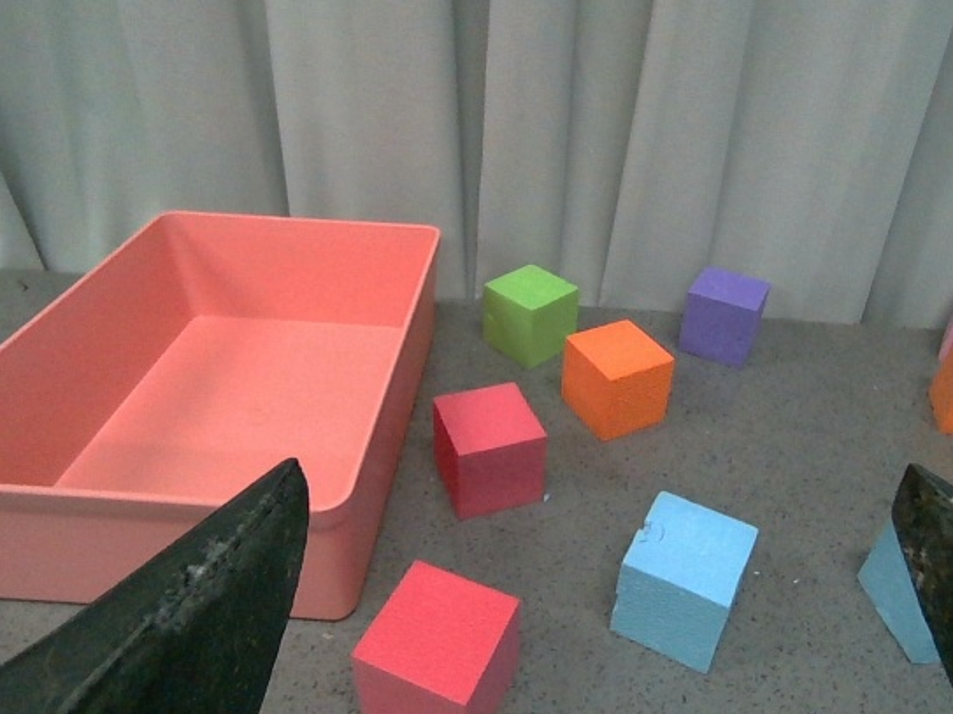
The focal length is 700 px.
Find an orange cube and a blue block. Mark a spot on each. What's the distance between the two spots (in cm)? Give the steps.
Orange cube: at (615, 367), depth ≈ 51.6 cm
Blue block: at (685, 560), depth ≈ 36.8 cm
Gap in the image plane ≈ 10.2 cm
Depth gap = 51.6 − 36.8 = 14.8 cm
Straight-line distance = √(gap in the image plane² + depth gap²) = √(10.2² + 14.8²) = 18.0 cm
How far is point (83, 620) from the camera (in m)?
0.067
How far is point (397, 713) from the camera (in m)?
0.322
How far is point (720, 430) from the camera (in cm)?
55.6
